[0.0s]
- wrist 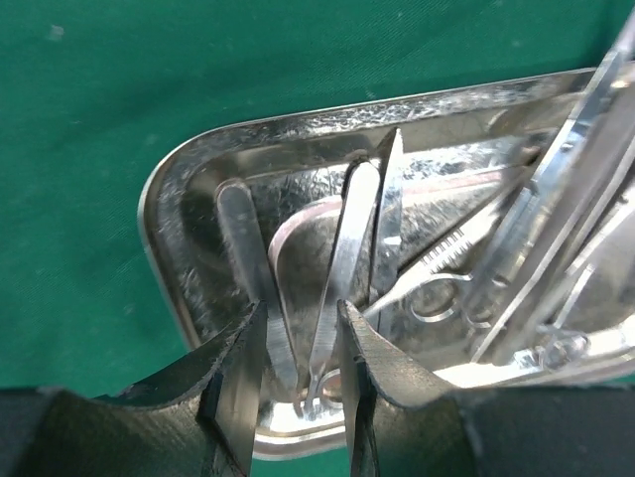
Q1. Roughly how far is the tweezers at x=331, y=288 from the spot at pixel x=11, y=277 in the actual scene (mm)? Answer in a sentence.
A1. A string stretched from the tweezers at x=331, y=288 to the spot at pixel x=11, y=277 would measure 113 mm.

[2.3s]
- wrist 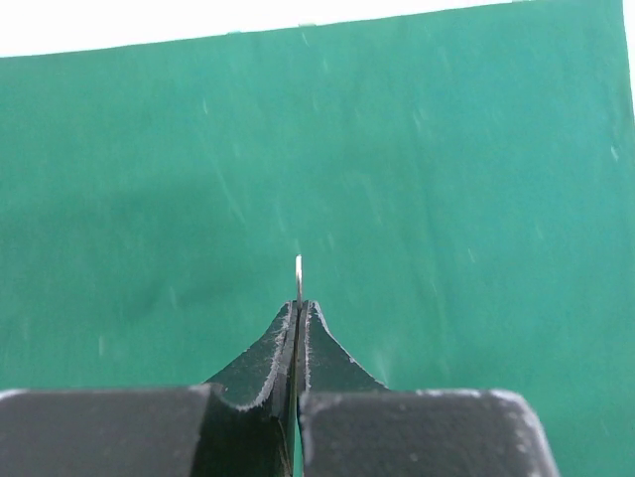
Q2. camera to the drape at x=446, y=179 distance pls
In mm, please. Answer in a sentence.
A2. The drape at x=446, y=179 sits 244 mm from the camera.

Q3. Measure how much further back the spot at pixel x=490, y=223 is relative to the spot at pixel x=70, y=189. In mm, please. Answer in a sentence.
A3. Seen from the camera, the spot at pixel x=490, y=223 lies further off than the spot at pixel x=70, y=189 by about 63 mm.

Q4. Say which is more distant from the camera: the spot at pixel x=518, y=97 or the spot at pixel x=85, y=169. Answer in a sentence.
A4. Of the spot at pixel x=518, y=97 and the spot at pixel x=85, y=169, the one sitting further away is the spot at pixel x=518, y=97.

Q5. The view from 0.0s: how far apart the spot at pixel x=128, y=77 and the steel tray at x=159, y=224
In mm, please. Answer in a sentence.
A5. The real-world distance between the spot at pixel x=128, y=77 and the steel tray at x=159, y=224 is approximately 47 mm.

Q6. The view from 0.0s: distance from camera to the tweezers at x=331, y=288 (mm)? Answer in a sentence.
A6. Seen from the camera, the tweezers at x=331, y=288 lie at a depth of 158 mm.

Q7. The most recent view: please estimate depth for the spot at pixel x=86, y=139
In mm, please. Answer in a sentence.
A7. From where the picture was taken, the spot at pixel x=86, y=139 is about 191 mm away.

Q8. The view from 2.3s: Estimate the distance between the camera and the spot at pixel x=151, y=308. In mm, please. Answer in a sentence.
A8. The camera sees the spot at pixel x=151, y=308 at a depth of 205 mm.

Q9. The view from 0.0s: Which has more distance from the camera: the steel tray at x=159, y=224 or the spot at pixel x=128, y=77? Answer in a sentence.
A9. Given the spot at pixel x=128, y=77 and the steel tray at x=159, y=224, the farther one from the lens is the steel tray at x=159, y=224.

